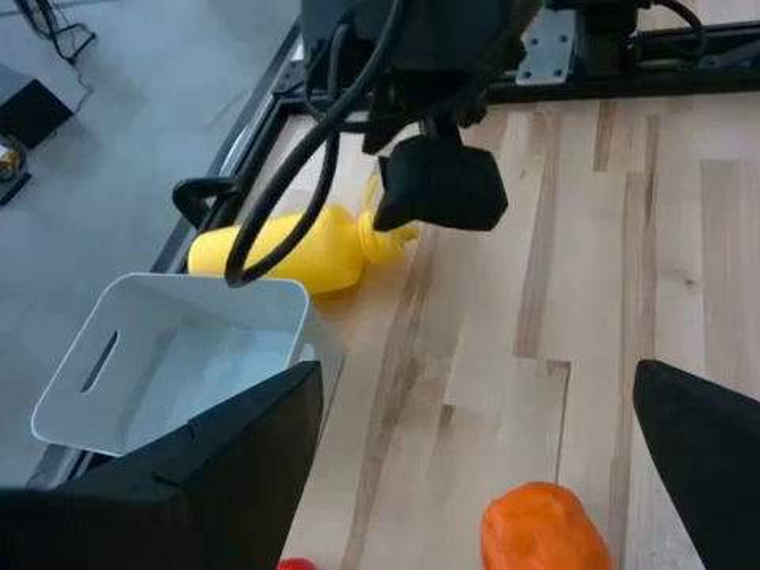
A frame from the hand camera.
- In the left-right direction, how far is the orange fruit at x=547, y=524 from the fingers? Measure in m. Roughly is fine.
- right 0.05 metres
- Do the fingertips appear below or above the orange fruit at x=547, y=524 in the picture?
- above
